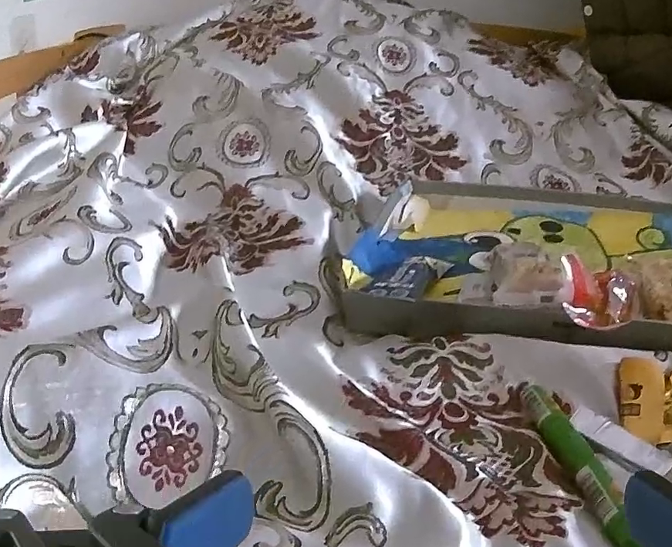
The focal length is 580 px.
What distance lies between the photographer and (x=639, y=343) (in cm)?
35.8

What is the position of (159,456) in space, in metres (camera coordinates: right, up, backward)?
(-0.094, -0.091, -0.277)

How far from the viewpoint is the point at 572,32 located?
1.17 metres

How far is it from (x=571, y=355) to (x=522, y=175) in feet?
1.23

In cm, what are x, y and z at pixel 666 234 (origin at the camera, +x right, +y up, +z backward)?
(33.9, 4.8, -52.8)

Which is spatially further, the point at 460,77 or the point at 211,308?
the point at 460,77

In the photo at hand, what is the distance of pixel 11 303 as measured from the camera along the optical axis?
1.085 feet

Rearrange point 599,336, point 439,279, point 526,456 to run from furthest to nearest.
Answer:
point 439,279, point 599,336, point 526,456

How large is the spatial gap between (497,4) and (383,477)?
3.819ft

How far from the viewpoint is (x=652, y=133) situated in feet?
2.43

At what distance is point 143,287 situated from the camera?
41.9 centimetres

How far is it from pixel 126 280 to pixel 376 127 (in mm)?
394

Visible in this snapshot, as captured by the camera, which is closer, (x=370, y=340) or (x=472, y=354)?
(x=472, y=354)

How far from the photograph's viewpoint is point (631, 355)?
34.9 centimetres

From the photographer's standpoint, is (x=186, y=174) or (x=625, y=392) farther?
(x=186, y=174)

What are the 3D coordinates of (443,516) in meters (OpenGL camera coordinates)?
(0.047, -0.111, -0.245)

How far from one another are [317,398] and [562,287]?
0.551ft

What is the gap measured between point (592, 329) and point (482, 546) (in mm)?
165

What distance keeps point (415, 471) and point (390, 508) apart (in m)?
0.04

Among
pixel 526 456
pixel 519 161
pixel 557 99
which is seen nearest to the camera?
pixel 526 456

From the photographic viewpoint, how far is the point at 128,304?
1.288 ft

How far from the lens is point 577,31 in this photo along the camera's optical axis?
1.17m

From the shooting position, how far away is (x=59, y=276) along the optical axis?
37.6 centimetres
